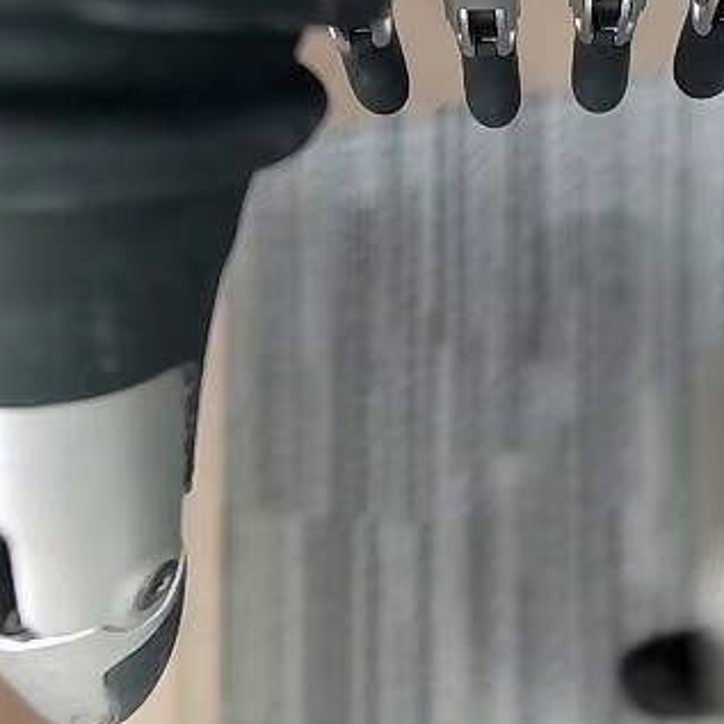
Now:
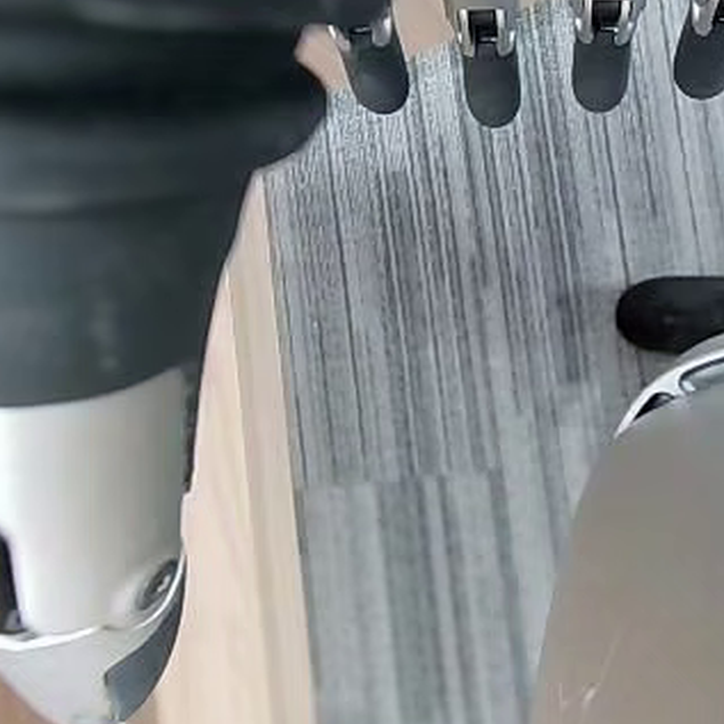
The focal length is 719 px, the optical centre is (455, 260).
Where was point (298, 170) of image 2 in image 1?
[263, 189]
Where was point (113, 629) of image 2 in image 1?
on the gripper
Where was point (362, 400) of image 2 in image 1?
[300, 435]
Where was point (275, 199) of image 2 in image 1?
hidden
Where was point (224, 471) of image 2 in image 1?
hidden
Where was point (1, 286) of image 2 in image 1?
on the gripper
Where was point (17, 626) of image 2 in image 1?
on the gripper
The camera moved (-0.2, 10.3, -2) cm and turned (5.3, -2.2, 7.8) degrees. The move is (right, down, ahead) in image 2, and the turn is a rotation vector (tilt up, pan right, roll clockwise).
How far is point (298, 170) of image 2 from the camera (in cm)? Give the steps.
Same point in image 1: (263, 189)
Lens distortion: small
Without the rotation = (263, 189) rotated by (-5.3, 2.2, -7.8) degrees = (290, 280)
Parallax in y = 280 - 170 = 110 px
Pixels from centre = 280 - 260 = 20 px
Depth = (focal length * move down - pixels from centre * move ahead) / parallax = (719 * 10.3 - 20 * (-2)) / 110 = (7405.7 - (-40)) / 110 = 7445.7 / 110 = 67.7 cm
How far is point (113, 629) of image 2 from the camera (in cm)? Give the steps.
Same point in image 1: it moves with the camera, so can't triangulate
Estimated depth: about 8.6 cm
